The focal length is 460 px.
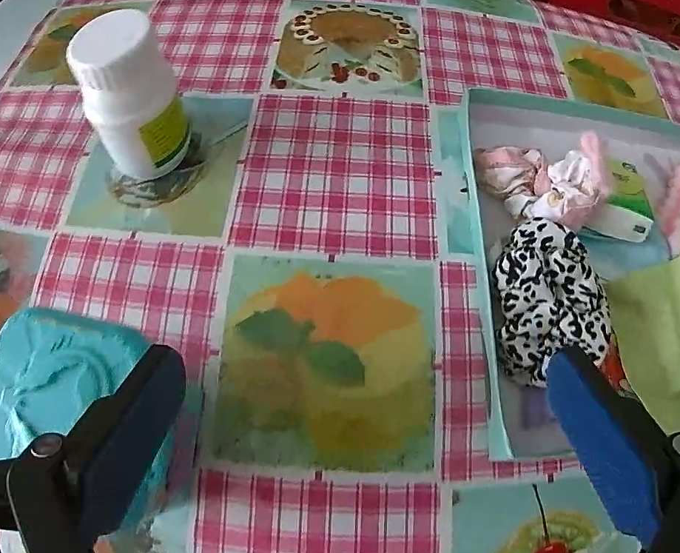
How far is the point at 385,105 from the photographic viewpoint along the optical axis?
0.996 feet

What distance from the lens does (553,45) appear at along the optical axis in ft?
1.125

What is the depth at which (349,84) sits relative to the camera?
0.310m

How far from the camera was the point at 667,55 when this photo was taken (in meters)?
0.358

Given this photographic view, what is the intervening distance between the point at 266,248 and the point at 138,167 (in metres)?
0.096

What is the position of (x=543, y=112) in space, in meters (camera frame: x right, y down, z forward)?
(0.145, -0.114, 0.285)

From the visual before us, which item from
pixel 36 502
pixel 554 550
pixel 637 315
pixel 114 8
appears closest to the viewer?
pixel 36 502

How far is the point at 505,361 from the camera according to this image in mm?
220

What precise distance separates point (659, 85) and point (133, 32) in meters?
0.451

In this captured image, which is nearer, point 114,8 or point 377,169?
point 377,169

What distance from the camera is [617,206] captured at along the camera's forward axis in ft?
0.738

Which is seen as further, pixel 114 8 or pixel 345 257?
pixel 114 8

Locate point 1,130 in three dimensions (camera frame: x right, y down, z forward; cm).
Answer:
(-28.0, -10.8, 28.1)

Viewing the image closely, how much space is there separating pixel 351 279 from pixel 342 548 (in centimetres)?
14.5

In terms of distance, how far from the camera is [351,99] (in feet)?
0.999

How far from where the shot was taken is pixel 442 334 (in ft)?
0.787

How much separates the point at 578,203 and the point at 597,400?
170mm

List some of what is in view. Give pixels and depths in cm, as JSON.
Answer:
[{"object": "bottle", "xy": [131, 103], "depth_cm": 21.1}, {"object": "teal pack", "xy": [58, 385], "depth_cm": 13.9}]
